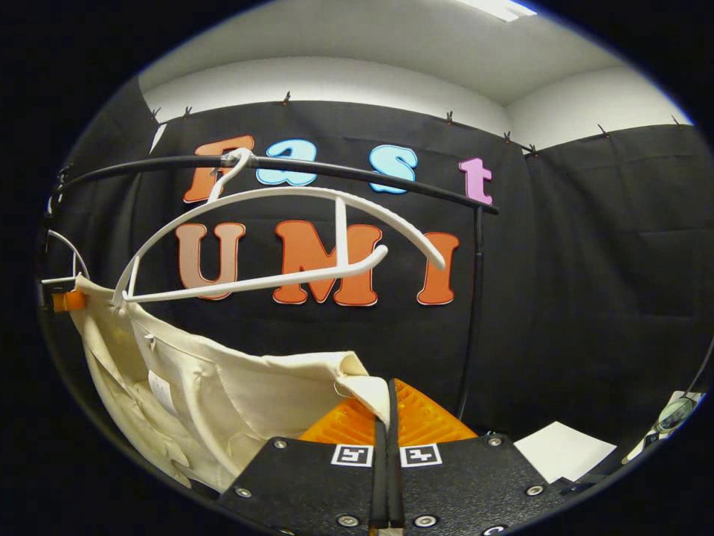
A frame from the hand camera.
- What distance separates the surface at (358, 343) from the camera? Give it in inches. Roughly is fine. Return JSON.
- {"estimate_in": 33}
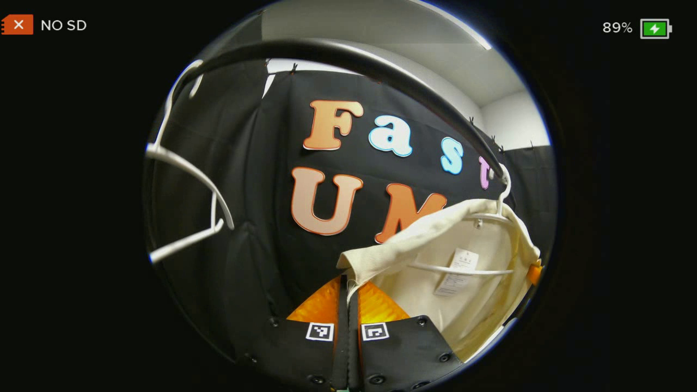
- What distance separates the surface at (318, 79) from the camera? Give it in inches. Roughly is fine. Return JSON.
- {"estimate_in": 31}
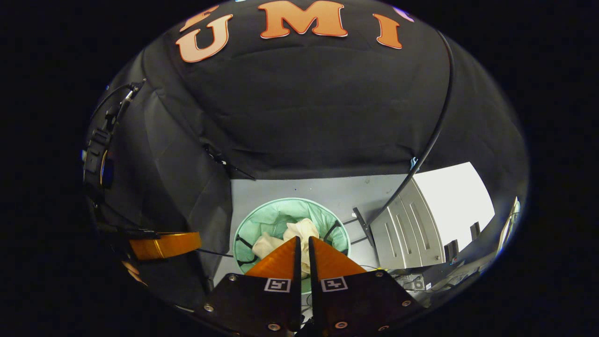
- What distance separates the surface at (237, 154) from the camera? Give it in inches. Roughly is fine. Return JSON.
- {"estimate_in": 41}
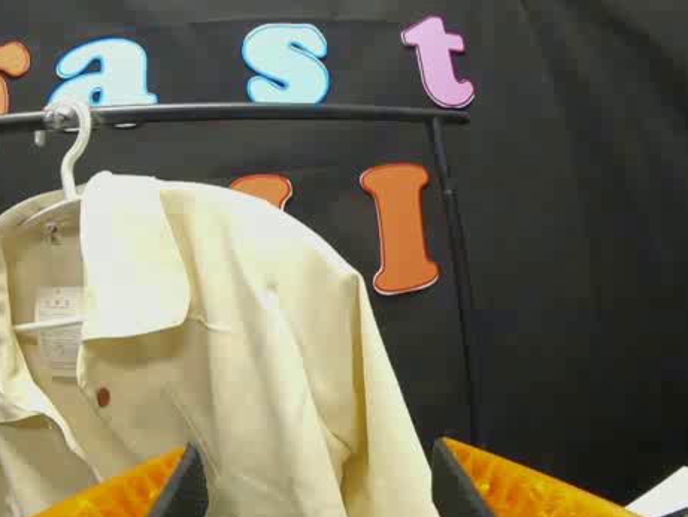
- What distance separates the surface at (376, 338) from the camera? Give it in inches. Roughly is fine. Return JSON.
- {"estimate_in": 11}
